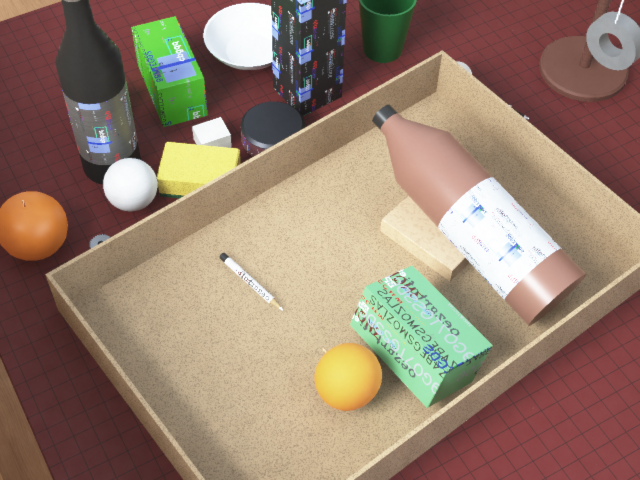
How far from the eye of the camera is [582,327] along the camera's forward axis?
1.18 meters

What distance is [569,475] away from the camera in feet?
3.56

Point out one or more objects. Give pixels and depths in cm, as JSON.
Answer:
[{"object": "box", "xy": [170, 71], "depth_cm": 133.2}, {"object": "pen", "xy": [249, 280], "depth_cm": 121.2}]

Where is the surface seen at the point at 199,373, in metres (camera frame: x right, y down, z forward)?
(-0.136, 0.151, 1.147)

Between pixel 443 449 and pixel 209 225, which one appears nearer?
pixel 443 449

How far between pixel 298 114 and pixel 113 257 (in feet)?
1.06

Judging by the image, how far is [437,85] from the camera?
140.5 centimetres

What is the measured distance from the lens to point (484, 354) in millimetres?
1105

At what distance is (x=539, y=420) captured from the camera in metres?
1.12

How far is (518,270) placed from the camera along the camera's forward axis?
1135 mm

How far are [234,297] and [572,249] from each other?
16.64 inches

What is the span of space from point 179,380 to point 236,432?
92mm

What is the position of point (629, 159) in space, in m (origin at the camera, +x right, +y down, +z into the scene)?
(0.413, -0.107, 1.352)

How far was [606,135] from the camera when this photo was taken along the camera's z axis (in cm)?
137.6

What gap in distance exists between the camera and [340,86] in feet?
4.56

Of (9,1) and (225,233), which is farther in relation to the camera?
(9,1)

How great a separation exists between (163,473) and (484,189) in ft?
1.57

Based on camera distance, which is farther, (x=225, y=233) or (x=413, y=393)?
(x=225, y=233)
